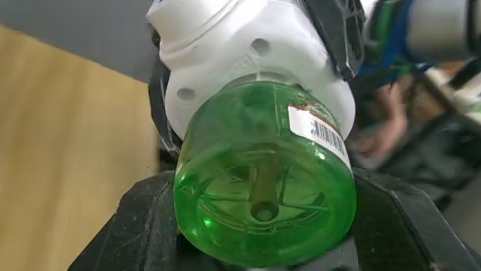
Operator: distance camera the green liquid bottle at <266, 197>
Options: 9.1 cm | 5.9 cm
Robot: 9.1 cm
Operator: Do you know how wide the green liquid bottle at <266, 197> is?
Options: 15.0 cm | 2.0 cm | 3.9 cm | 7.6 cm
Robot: 3.9 cm
